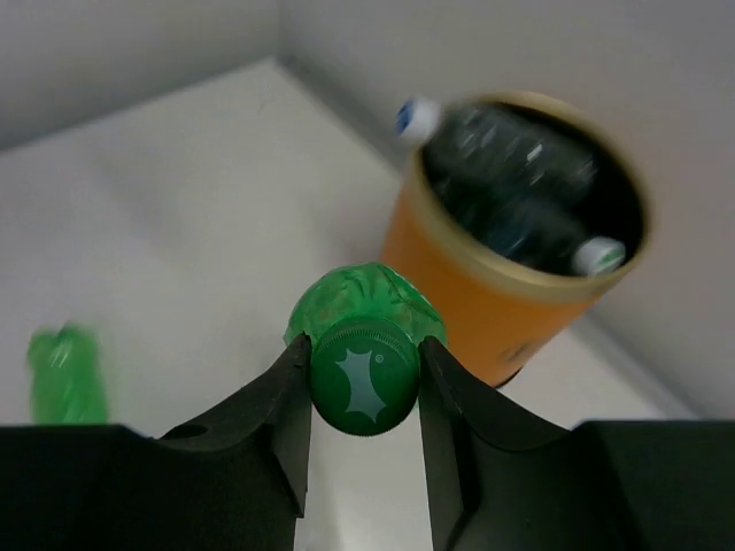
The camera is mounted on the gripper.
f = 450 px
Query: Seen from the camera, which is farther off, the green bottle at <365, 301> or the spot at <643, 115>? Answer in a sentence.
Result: In terms of distance to the camera, between the green bottle at <365, 301> and the spot at <643, 115> the larger belongs to the spot at <643, 115>.
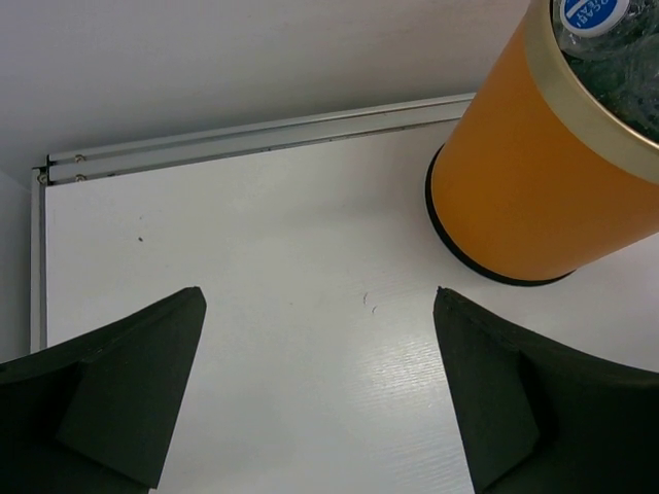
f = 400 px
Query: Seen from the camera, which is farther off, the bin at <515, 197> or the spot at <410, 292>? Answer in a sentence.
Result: In terms of distance to the camera, between the bin at <515, 197> and the spot at <410, 292> the larger belongs to the spot at <410, 292>.
